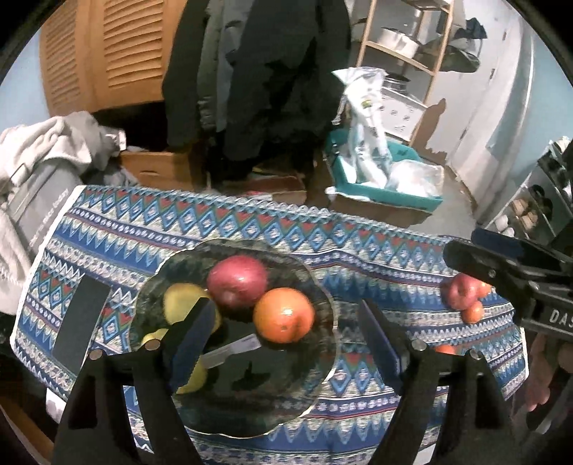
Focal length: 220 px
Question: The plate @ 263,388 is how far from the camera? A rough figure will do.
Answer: About 22 centimetres.

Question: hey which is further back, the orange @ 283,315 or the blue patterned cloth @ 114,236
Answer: The blue patterned cloth.

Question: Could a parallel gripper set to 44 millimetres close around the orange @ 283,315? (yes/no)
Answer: No.

